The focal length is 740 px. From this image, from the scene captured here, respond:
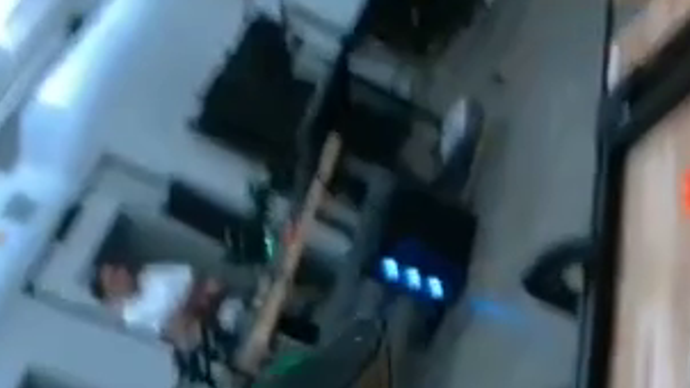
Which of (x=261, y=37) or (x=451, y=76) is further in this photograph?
(x=451, y=76)

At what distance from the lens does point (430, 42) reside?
4612mm

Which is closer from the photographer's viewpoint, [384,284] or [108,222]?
[384,284]

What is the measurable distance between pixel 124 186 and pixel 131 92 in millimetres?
555

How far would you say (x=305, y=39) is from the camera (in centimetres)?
424.4

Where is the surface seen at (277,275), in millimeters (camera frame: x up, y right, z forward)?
(-412, -323, 3824)

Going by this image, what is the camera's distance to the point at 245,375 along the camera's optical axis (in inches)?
141.87

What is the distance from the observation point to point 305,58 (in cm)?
419.9

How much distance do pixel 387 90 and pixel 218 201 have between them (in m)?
1.168

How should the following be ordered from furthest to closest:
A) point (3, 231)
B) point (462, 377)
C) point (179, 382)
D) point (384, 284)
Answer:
point (3, 231) → point (179, 382) → point (384, 284) → point (462, 377)

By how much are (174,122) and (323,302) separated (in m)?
1.430

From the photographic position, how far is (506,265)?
10.331ft

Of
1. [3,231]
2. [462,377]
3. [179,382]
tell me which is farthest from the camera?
[3,231]

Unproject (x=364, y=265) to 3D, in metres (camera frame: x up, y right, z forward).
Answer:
(-0.355, 0.105, 3.661)

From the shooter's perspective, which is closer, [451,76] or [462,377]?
[462,377]

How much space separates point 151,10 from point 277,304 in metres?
2.022

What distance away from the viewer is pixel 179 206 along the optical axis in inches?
173.41

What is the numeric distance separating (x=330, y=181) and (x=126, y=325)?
1.337 metres

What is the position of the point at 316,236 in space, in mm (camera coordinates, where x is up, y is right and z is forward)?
(-225, -135, 3966)

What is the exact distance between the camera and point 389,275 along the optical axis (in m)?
3.541

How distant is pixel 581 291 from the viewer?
0.583 meters

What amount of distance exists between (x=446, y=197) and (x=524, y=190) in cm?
74.3

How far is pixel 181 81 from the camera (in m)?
4.583
